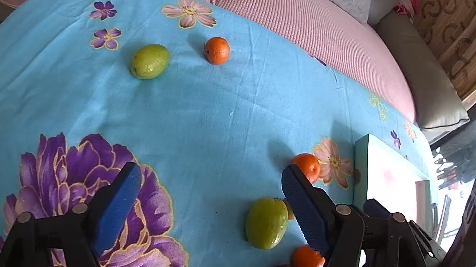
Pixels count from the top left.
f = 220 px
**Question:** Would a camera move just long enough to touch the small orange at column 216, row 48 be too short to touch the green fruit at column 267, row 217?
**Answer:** no

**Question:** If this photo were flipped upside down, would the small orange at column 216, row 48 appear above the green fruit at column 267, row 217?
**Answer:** no

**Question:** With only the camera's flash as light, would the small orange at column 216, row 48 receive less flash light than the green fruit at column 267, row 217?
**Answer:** yes

